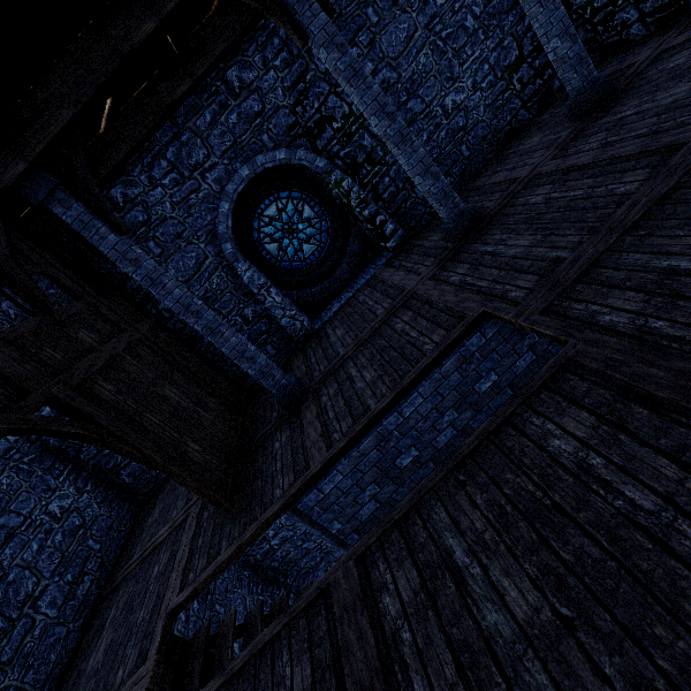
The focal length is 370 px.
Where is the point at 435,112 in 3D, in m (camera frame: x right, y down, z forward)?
(2.18, -5.61, 8.72)

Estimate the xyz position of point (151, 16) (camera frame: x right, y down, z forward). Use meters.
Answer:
(-2.62, -4.44, 4.93)

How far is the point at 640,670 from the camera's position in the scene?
1.75 meters

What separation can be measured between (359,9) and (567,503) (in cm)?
998

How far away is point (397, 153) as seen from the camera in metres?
6.35

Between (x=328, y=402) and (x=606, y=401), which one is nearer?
(x=606, y=401)

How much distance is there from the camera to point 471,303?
16.6 ft

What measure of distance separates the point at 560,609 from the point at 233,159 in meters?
9.15

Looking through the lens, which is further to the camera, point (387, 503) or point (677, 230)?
point (387, 503)

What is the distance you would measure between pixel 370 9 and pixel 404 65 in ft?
4.19

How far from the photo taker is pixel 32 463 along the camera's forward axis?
8.64m

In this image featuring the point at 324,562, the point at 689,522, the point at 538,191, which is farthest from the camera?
the point at 324,562

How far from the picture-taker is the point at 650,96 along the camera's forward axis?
18.2 ft

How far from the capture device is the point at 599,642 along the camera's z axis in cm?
192

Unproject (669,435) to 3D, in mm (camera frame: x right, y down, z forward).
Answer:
(2052, 570, 2311)

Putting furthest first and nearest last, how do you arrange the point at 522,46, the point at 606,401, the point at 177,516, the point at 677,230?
the point at 522,46 > the point at 177,516 > the point at 677,230 > the point at 606,401

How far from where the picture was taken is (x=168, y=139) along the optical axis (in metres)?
7.90

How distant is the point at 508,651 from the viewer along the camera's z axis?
2.17 metres

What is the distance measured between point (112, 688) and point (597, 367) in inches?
275

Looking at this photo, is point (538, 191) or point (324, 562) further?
point (324, 562)

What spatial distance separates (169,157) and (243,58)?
260cm

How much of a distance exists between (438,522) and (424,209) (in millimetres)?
8075

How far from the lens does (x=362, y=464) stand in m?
5.01
